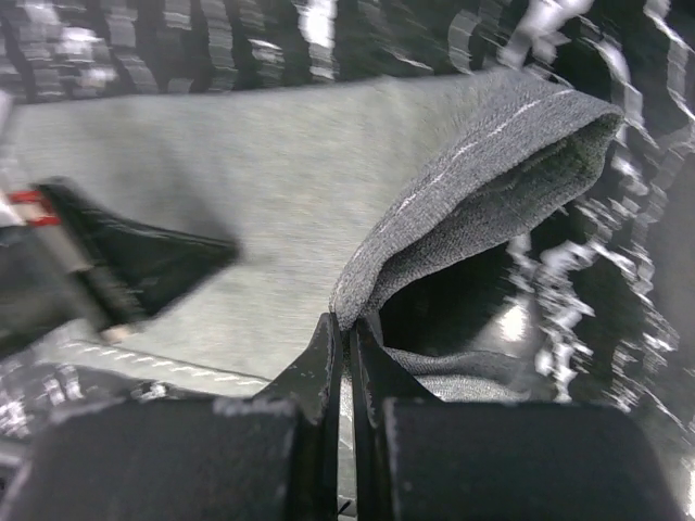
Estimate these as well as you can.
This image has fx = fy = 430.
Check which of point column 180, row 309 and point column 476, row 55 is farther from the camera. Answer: The farther one is point column 180, row 309.
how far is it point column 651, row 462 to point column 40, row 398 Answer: It comes to 23.7 inches.
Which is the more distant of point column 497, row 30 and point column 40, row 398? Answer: point column 40, row 398
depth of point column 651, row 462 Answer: Around 1.2 inches.
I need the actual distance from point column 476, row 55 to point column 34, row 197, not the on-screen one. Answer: I'd say 9.7 inches.
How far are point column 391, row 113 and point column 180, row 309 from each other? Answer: My estimate is 9.3 inches.
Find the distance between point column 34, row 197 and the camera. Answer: The depth is 8.8 inches.
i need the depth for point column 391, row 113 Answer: Depth: 9.8 inches.
